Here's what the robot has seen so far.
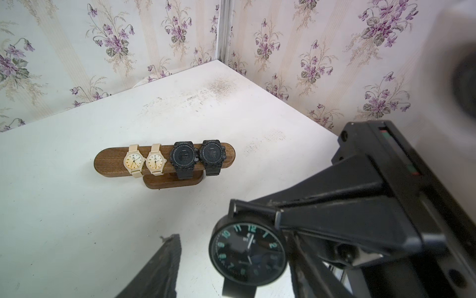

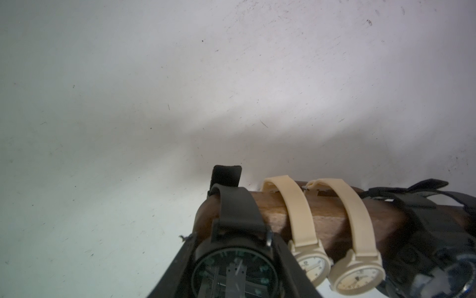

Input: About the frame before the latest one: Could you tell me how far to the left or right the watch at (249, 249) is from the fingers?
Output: Right: 0.7 cm.
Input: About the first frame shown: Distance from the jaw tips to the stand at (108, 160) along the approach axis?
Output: 19.2 cm.
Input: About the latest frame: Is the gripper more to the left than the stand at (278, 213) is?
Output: Yes.
